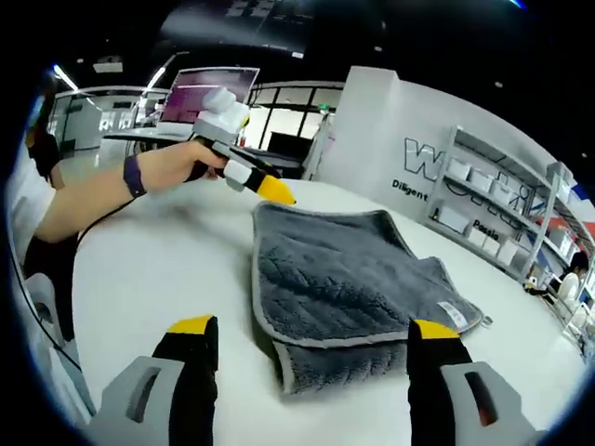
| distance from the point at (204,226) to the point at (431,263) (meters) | 0.394 |
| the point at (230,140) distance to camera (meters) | 0.227 |
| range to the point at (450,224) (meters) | 1.926 |
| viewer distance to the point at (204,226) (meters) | 0.268 |
